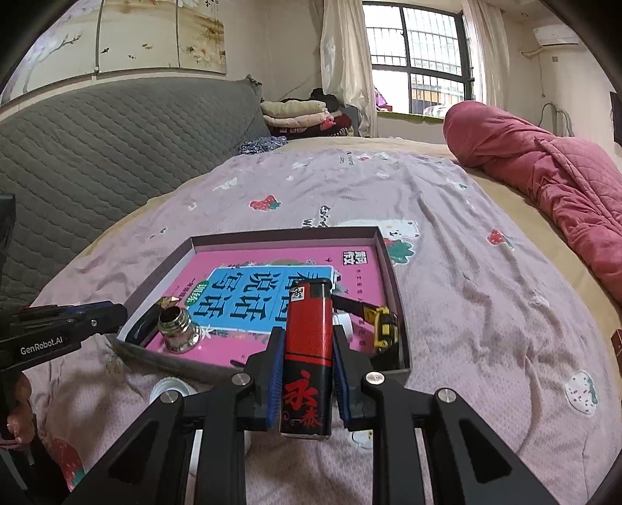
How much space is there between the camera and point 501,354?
0.17 meters

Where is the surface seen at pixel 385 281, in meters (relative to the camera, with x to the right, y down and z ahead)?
(0.084, 0.011, 0.250)

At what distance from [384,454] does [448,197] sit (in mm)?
565

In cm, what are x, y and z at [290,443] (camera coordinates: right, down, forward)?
(-1.3, 12.3, 13.9)

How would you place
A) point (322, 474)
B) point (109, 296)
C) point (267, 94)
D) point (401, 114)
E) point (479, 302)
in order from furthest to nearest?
point (401, 114) → point (267, 94) → point (109, 296) → point (479, 302) → point (322, 474)

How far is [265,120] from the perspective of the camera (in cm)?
159.0

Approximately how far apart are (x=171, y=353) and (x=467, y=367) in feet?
0.93

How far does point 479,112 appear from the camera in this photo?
0.55 metres

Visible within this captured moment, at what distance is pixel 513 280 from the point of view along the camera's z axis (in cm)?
23.5

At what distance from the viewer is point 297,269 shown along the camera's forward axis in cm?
30.2

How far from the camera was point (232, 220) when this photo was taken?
46.8 cm

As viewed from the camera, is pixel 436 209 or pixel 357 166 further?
pixel 357 166

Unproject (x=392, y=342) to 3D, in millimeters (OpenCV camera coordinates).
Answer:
(57, 48, 151)

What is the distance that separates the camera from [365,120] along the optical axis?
7.151 ft

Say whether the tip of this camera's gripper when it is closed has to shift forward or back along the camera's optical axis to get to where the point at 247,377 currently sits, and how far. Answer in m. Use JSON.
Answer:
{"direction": "back", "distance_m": 0.054}

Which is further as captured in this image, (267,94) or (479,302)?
(267,94)

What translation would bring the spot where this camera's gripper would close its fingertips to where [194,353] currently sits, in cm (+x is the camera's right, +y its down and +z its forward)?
(-11.1, 4.2, 7.3)

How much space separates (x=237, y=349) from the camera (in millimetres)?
204

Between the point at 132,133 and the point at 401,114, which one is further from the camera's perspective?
the point at 401,114

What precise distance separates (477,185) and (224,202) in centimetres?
68.2

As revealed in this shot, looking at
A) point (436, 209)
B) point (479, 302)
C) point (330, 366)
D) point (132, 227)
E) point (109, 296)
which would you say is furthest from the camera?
point (132, 227)

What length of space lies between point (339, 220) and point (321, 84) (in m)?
2.61

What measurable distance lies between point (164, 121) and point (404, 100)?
316.5 cm

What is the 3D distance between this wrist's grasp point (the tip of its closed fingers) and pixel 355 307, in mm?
85

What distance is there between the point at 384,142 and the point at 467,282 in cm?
128.8

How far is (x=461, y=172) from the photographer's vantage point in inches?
23.76

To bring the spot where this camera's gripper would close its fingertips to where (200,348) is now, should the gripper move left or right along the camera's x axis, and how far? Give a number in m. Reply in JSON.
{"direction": "left", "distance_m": 0.107}
